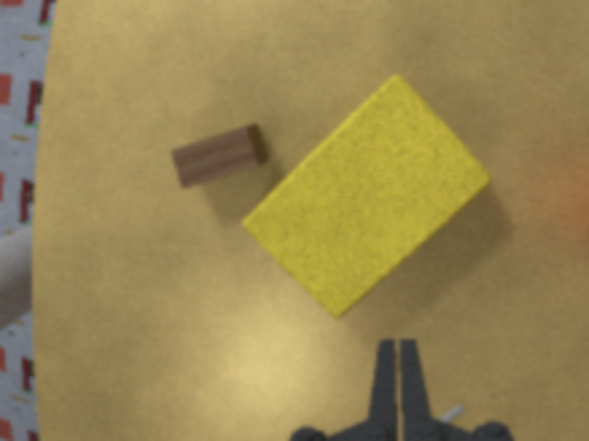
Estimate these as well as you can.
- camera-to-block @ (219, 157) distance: 300 millimetres.
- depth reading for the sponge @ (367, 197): 283 millimetres.
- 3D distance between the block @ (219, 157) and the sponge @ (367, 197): 79 millimetres.
